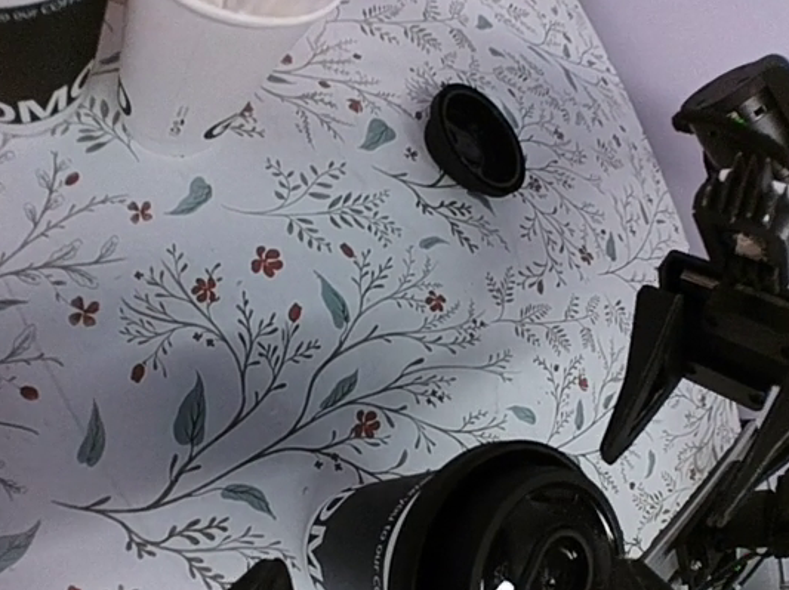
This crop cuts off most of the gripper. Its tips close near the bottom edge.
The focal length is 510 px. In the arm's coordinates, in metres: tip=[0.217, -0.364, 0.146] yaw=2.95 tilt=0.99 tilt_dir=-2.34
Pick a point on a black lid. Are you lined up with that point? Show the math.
Black lid: pixel (471, 132)
Spot straight below the gripper: (243, 531)
Error right in the image ≈ 0.128 m
Error up in the image ≈ 0.274 m
Image right, in the arm's axes = (cos(yaw), sin(yaw)) = (cos(2.95), sin(2.95)) = (-0.982, 0.190)
Image up, in the arm's axes = (-sin(yaw), cos(yaw)) = (-0.190, -0.982)
Move = error right · image right + error up · image up = 0.128 · (-0.982, 0.190) + 0.274 · (-0.190, -0.982) = (-0.178, -0.245) m
Target = tip + move = (0.217, -0.364) + (-0.178, -0.245) = (0.039, -0.609) m
Distance to move = √((-0.178)² + (-0.245)²) = 0.303 m
Lined up (within 0.02 m)? 0.303 ≥ 0.02, so no
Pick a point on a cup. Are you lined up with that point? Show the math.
Cup: pixel (36, 92)
Spot straight below the gripper: (243, 531)
Error right in the image ≈ -0.132 m
Error up in the image ≈ 0.158 m
Image right, in the arm's axes = (cos(yaw), sin(yaw)) = (cos(2.95), sin(2.95)) = (-0.982, 0.190)
Image up, in the arm's axes = (-sin(yaw), cos(yaw)) = (-0.190, -0.982)
Move = error right · image right + error up · image up = -0.132 · (-0.982, 0.190) + 0.158 · (-0.190, -0.982) = (0.100, -0.180) m
Target = tip + move = (0.217, -0.364) + (0.100, -0.180) = (0.317, -0.544) m
Distance to move = √(0.100² + (-0.180)²) = 0.206 m
Lined up (within 0.02 m)? 0.206 ≥ 0.02, so no
